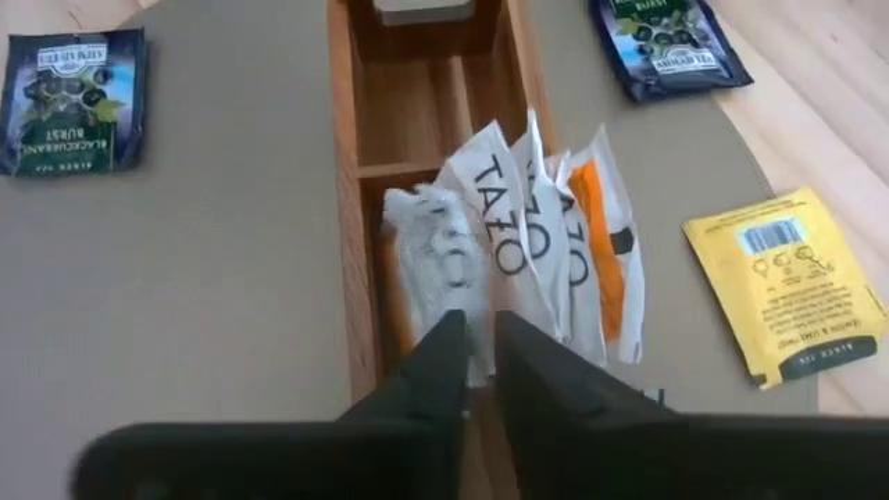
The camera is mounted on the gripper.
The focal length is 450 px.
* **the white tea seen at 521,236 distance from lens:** 11.9 centimetres
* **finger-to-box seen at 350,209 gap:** 6.8 centimetres
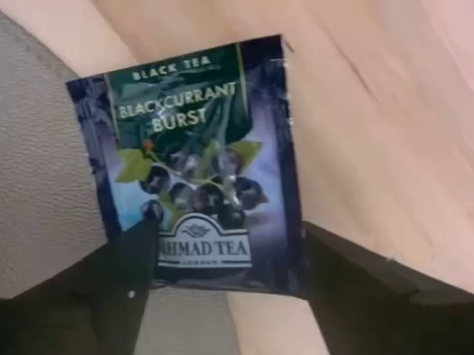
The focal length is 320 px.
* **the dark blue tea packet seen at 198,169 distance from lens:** 8.7 centimetres
